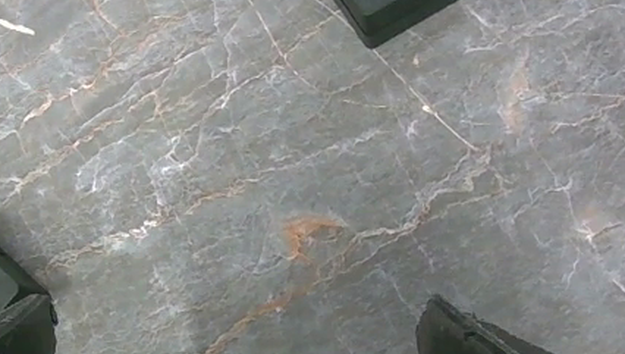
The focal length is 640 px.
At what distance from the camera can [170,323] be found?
0.19m

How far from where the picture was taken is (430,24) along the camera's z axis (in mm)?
216

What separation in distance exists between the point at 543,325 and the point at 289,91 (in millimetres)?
106

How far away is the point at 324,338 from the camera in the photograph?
0.19 meters

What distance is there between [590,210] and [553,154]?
0.02 metres

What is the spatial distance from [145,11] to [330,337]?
0.447 feet

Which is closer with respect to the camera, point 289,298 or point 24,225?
point 289,298

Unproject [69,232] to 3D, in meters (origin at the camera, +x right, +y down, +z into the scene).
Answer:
(-0.083, 0.019, 0.209)

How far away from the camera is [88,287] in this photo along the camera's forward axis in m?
0.20

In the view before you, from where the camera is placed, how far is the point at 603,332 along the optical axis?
7.02 inches

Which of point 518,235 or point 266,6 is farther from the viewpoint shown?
point 266,6

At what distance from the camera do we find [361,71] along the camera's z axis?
214mm

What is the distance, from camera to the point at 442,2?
214 mm

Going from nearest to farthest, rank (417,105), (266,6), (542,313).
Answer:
1. (542,313)
2. (417,105)
3. (266,6)

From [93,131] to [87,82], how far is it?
0.02 metres

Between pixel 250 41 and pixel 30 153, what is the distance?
0.291ft

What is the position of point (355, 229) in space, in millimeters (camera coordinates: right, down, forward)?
(13, 16, 197)

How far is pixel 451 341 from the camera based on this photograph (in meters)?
0.13

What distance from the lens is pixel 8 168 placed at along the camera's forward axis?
0.22m

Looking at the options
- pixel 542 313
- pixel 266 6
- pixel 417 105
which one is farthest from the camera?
pixel 266 6

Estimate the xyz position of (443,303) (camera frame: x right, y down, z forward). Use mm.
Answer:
(28, 27, 139)

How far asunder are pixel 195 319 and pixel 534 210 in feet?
0.35
